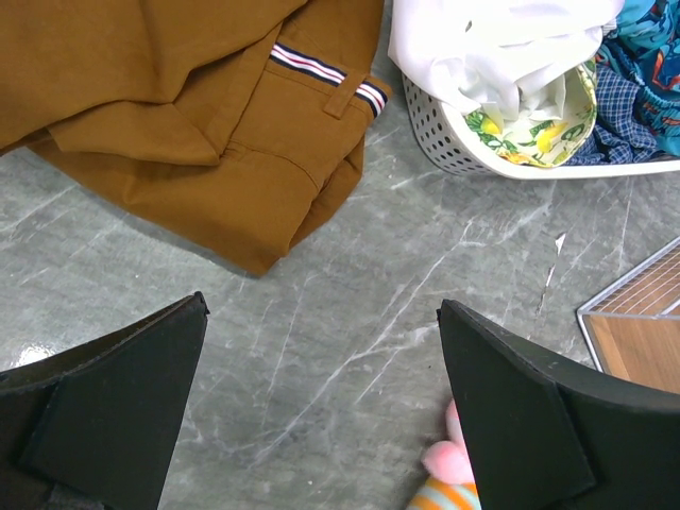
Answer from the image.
Q: Tell me which of the surface at (267, 187) and the surface at (619, 356) is more distant from the lens.
A: the surface at (267, 187) B: the surface at (619, 356)
A: B
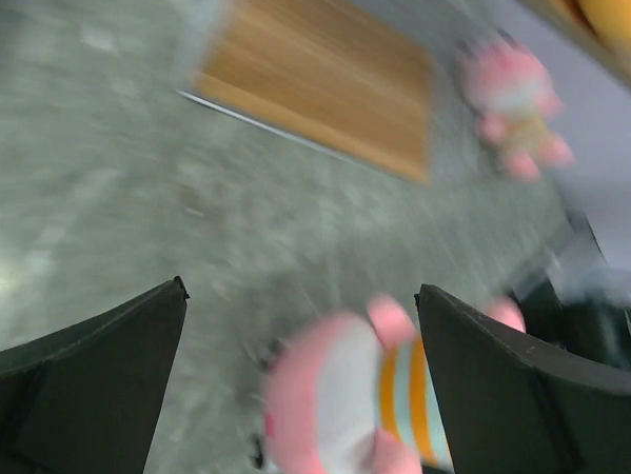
Q: Tell me which of the surface at (182, 366) and the surface at (92, 430) is more distant from the lens.
A: the surface at (92, 430) B: the surface at (182, 366)
A: B
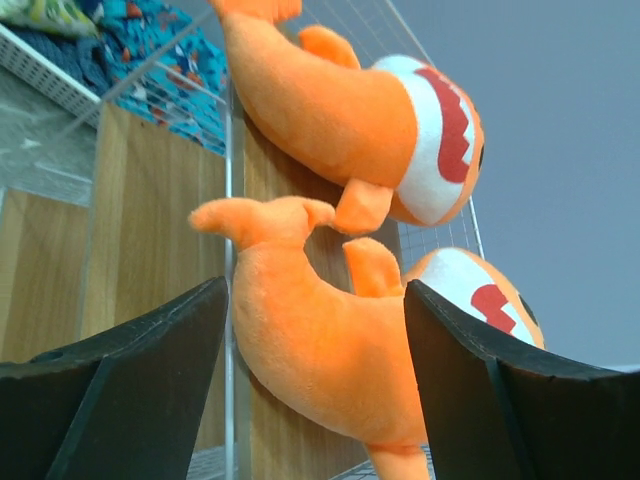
Q: Tell me which of the surface at (389, 277) and the surface at (104, 35) is more distant from the lens.
A: the surface at (389, 277) B: the surface at (104, 35)
A: B
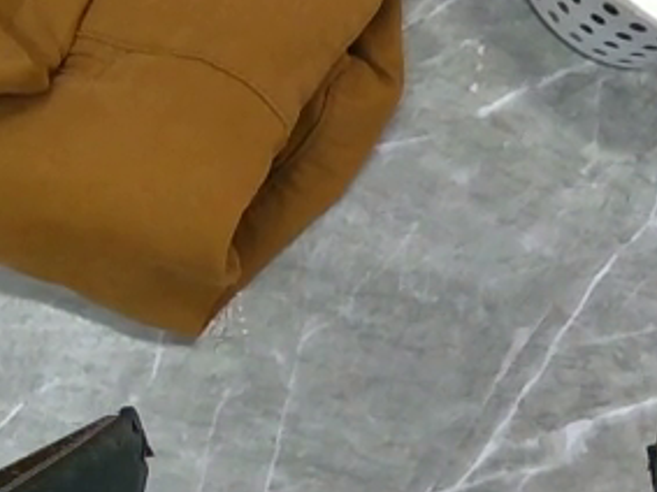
Q: Tell me which of the surface at (474, 237) and the surface at (152, 184) is more distant from the lens.
A: the surface at (152, 184) B: the surface at (474, 237)
A: B
